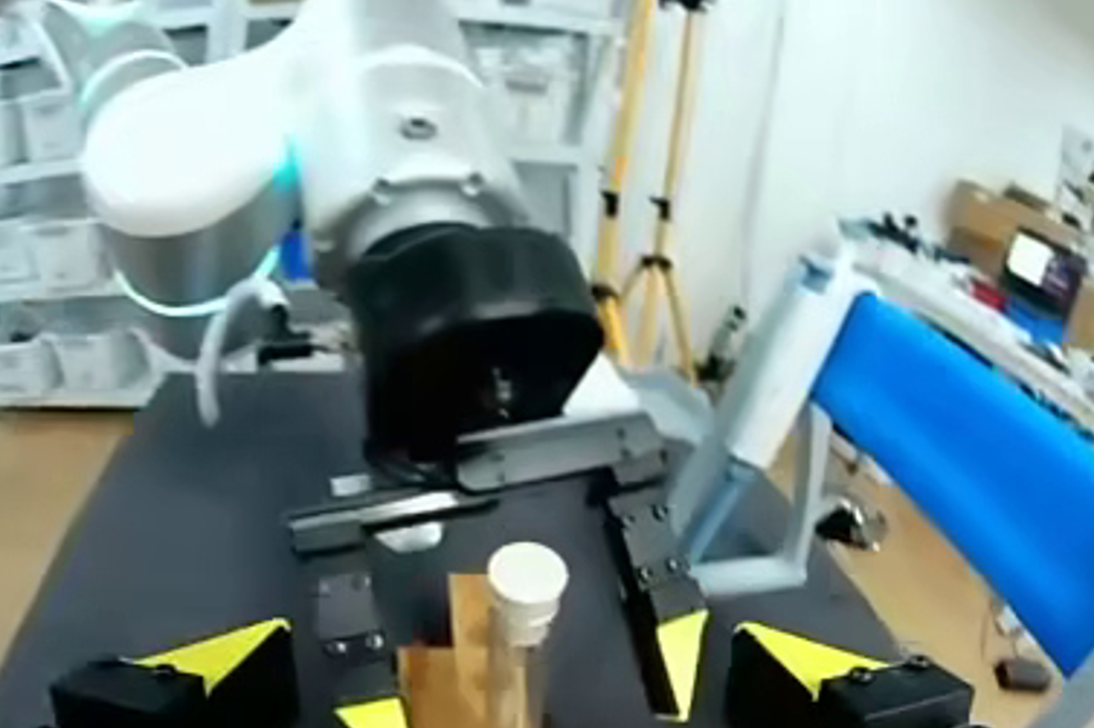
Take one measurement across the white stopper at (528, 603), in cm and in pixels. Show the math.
Real size ≈ 3.0 cm
Edge pixels: (528, 543), (528, 645)
Size in the image = 645 − 543 = 102 px
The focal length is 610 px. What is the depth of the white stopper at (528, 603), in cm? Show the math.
Depth = focal length × real size / size in the image = 610 × 3.0 / 102 = 17.9 cm
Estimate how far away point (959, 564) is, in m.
1.651
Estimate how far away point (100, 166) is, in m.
0.212
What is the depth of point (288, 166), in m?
0.259
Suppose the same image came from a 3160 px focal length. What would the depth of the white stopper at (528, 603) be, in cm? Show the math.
Depth = focal length × real size / size in the image = 3160 × 3.0 / 102 = 92.9 cm
